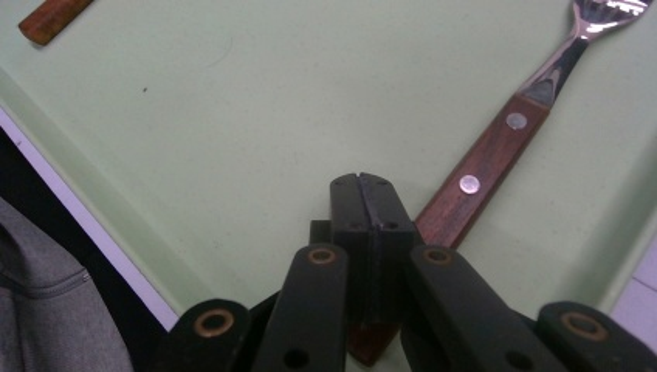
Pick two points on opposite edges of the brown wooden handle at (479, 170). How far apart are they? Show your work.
Real span ≈ 1.4 cm
Edges: (462, 158), (499, 184)
Span in pixels = sqrt((499 - 462)^2 + (184 - 158)^2) = 45 px
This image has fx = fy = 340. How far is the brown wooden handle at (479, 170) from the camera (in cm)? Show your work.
Distance = focal length * real span / span in pixels = 340 * 1.4 / 45 = 10.6 cm
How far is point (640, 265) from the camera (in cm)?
9.9
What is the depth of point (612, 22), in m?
0.125
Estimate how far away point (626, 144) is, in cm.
11.0
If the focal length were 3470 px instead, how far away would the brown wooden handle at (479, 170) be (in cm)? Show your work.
Distance = focal length * real span / span in pixels = 3470 * 1.4 / 45 = 108.0 cm
